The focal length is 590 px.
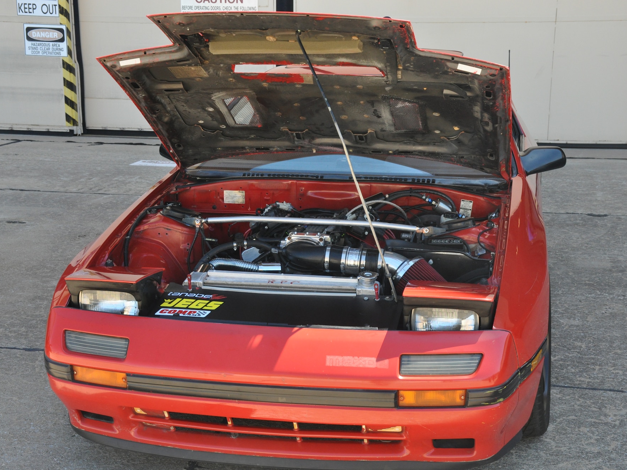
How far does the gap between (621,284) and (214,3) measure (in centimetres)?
792

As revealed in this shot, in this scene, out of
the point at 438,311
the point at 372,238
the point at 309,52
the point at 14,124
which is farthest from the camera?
the point at 14,124

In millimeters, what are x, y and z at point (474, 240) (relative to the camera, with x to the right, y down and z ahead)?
(717, 26, 2638)

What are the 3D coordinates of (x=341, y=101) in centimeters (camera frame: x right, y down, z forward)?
(13, -60, 269)

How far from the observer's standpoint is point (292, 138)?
3.08 metres

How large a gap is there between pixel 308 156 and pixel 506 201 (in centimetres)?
104

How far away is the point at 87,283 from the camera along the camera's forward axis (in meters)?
2.13

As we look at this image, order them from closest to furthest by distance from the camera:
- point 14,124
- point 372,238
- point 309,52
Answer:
1. point 309,52
2. point 372,238
3. point 14,124

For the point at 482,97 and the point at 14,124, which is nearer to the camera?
the point at 482,97

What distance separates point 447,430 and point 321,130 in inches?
65.5

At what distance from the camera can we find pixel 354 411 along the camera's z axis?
180 cm

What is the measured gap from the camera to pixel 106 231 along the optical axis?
268cm

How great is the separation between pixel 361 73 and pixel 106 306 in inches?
54.0

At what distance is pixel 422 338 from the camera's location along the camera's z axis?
6.09 feet

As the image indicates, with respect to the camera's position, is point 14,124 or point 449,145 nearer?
point 449,145

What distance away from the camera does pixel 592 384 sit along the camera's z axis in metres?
2.72

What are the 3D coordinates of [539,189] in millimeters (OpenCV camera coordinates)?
(1317, -265, 3445)

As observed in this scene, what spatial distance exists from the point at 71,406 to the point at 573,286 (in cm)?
310

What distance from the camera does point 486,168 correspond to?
9.51 feet

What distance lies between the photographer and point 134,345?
1953 mm

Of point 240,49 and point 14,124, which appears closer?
point 240,49

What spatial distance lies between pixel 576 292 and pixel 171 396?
9.22 ft

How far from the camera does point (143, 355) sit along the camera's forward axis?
1.93m
